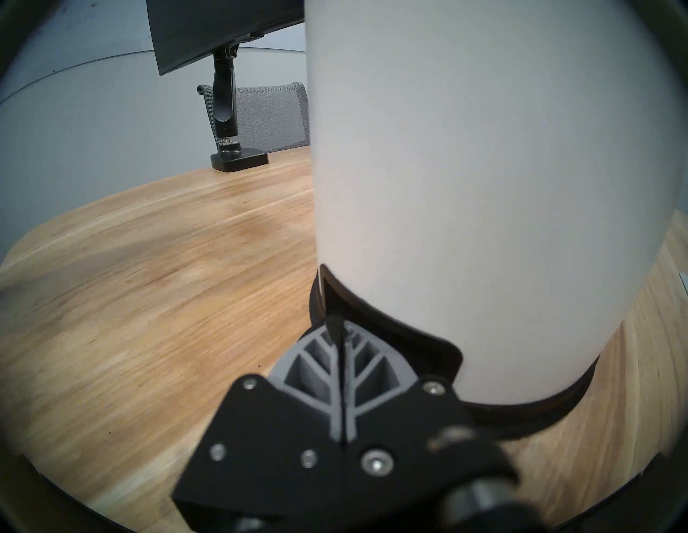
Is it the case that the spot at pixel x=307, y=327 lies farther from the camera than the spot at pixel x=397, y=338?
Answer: Yep.
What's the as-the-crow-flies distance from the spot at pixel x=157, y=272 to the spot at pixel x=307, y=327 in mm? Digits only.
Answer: 144
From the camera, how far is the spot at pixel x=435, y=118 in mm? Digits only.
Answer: 59
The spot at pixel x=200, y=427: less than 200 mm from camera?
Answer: Yep.
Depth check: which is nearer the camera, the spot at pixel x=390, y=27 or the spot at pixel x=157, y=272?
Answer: spot at pixel x=390, y=27
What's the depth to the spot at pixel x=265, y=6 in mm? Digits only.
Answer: 304
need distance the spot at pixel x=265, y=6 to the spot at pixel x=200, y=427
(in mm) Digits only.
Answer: 481
